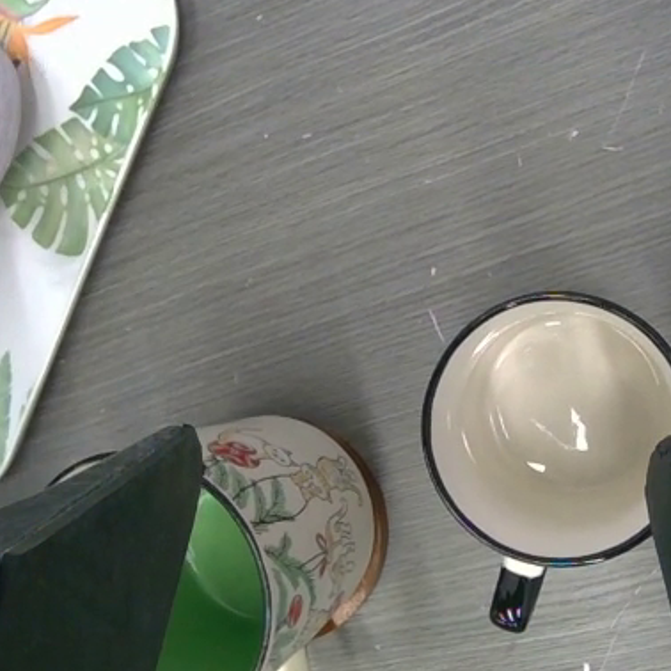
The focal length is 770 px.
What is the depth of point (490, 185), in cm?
34.8
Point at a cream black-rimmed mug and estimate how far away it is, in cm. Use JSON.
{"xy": [556, 400], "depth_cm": 25.7}
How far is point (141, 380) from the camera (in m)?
0.396
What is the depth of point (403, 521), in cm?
36.4
